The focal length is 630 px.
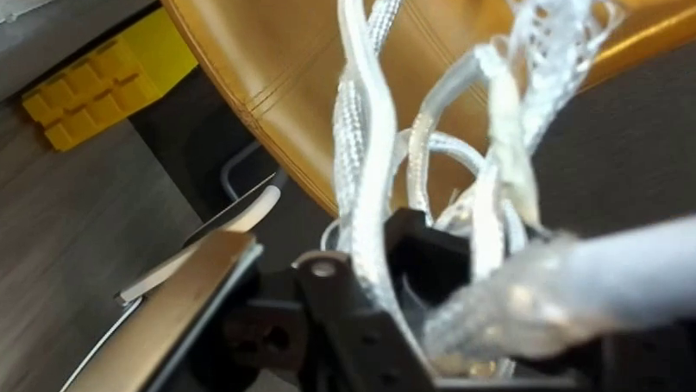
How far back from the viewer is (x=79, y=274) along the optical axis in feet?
4.479

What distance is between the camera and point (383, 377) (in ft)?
0.301

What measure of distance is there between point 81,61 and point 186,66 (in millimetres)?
221

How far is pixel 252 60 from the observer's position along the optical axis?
1.457 feet

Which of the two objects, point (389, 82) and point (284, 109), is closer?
point (284, 109)

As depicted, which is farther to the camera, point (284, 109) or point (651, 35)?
point (651, 35)

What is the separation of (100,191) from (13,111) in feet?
0.884

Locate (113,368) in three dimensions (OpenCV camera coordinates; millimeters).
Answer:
(-37, 27, 97)

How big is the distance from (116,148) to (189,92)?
234 millimetres

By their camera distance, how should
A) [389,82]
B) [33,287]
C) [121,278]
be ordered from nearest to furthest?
[389,82], [33,287], [121,278]

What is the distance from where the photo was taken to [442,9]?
0.638 metres

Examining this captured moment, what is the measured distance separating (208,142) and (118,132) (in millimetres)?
233

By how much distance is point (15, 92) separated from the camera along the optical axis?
4.365 ft

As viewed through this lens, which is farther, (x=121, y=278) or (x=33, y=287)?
(x=121, y=278)

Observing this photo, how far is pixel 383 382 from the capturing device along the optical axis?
9.1 cm

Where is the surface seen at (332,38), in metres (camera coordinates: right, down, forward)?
(-0.014, -0.134, 0.533)

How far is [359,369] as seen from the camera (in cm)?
9.4

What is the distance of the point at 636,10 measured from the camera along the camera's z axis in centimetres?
61.4

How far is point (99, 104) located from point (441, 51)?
0.894 metres

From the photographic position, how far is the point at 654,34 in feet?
2.026

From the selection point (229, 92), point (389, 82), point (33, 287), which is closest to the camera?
point (229, 92)

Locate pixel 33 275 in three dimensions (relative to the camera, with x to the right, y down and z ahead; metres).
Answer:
(-0.650, 0.164, 1.264)

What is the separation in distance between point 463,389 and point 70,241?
4.649 feet
